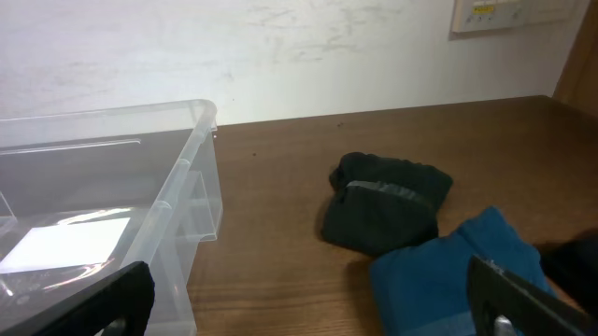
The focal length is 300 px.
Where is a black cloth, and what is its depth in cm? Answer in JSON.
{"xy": [380, 214], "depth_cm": 31.1}
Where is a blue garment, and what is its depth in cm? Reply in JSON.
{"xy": [418, 274], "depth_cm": 22.0}
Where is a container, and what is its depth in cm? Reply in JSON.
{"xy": [110, 200], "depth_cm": 39.6}
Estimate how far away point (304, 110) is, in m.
0.619
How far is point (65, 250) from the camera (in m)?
0.342
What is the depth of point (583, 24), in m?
0.557
